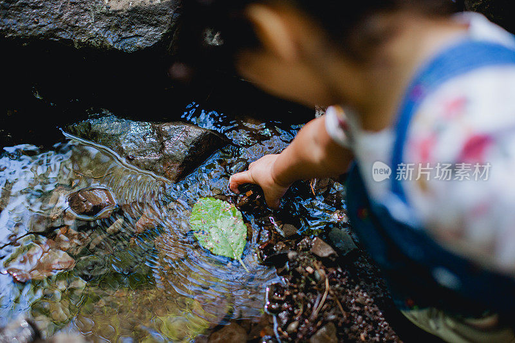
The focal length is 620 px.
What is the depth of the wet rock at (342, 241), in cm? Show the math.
Endpoints: (331, 228), (351, 251)
Physical size ≈ 3.5 cm
Size in pixels = √((351 - 331)² + (251 - 228)²) = 30 px
Depth = focal length × physical size / size in pixels = 620 × 3.5 / 30 = 72.3 cm
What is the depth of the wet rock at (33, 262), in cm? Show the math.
Endpoints: (4, 272), (64, 251)
Physical size ≈ 7.3 cm
Size in pixels = √((64 - 4)² + (272 - 251)²) = 64 px
Depth = focal length × physical size / size in pixels = 620 × 7.3 / 64 = 70.7 cm
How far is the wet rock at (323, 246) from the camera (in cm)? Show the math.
Endpoints: (313, 239), (336, 255)
Physical size ≈ 3.1 cm
Size in pixels = √((336 - 313)² + (255 - 239)²) = 28 px
Depth = focal length × physical size / size in pixels = 620 × 3.1 / 28 = 68.6 cm
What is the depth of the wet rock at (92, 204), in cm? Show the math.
Endpoints: (68, 204), (115, 201)
Physical size ≈ 5.7 cm
Size in pixels = √((115 - 68)² + (204 - 201)²) = 47 px
Depth = focal length × physical size / size in pixels = 620 × 5.7 / 47 = 75.2 cm
